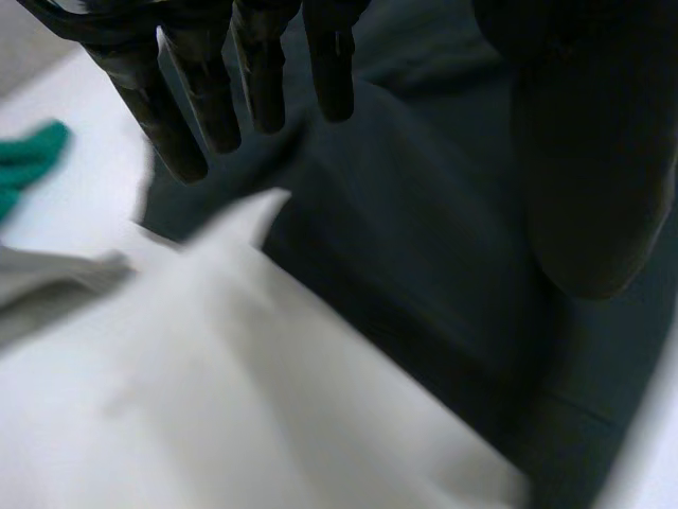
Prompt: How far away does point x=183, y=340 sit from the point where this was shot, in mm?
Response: I'd estimate 255 mm.

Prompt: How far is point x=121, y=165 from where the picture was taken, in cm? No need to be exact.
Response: I'd say 39 cm.

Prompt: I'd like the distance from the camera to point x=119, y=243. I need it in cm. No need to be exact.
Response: Point x=119, y=243 sits about 32 cm away.

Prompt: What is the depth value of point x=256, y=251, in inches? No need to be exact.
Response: The camera is 11 in from point x=256, y=251.

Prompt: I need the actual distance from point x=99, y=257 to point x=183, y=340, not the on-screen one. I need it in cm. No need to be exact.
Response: 12 cm

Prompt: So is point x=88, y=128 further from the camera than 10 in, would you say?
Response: yes

